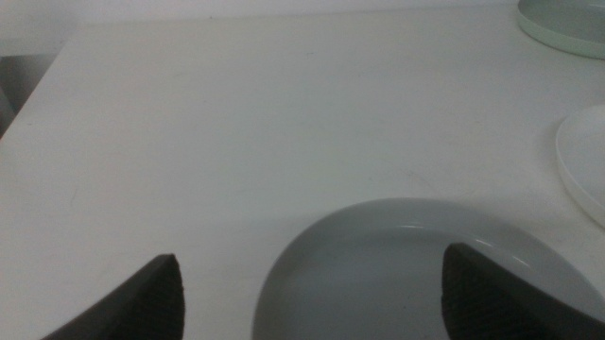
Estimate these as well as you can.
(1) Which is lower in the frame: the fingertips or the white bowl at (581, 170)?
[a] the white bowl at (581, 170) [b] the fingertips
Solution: b
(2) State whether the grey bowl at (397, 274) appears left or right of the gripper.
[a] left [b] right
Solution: b
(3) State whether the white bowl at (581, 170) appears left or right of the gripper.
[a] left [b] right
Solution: b
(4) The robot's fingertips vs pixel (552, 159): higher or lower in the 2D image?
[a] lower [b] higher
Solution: a
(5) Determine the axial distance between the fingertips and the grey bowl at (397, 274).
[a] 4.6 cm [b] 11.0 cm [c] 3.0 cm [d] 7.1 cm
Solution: b
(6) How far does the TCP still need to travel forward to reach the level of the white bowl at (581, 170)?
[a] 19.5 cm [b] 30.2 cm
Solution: a
